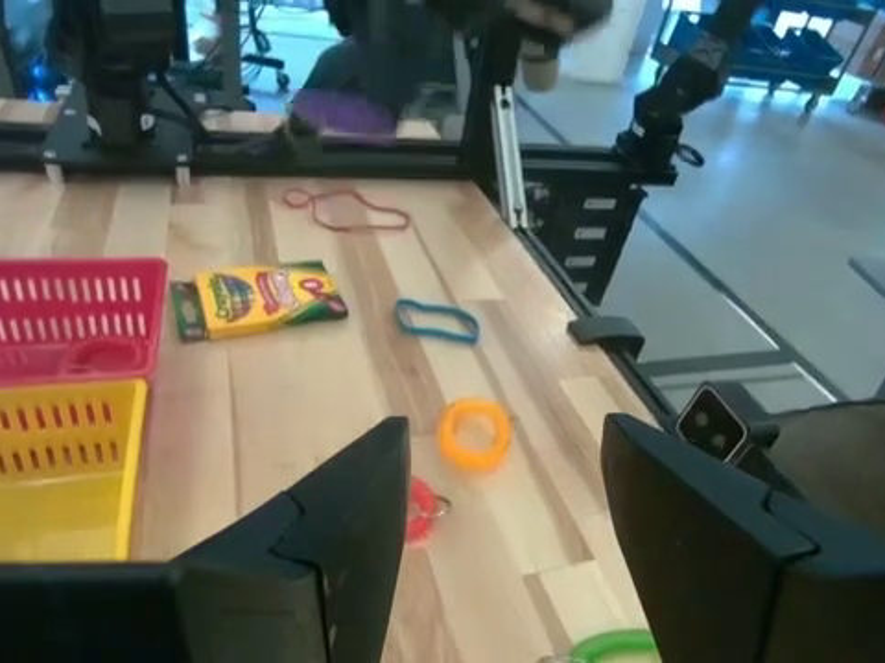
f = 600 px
Prompt: Ignoring left and right, is the yellow-and-green crayon box at pixel column 240, row 301 up or down from the yellow basket at pixel column 2, row 468 in the picture?
Response: up

Prompt: The yellow basket at pixel column 2, row 468 is the target. Which way does the yellow-and-green crayon box at pixel column 240, row 301 have to move in the image to reach it, right or left?
Response: left

Prompt: Imagine the robot picked up the yellow basket at pixel column 2, row 468 and placed it at the yellow-and-green crayon box at pixel column 240, row 301. Would it have moved the object closer to the camera or farther from the camera?
Response: farther

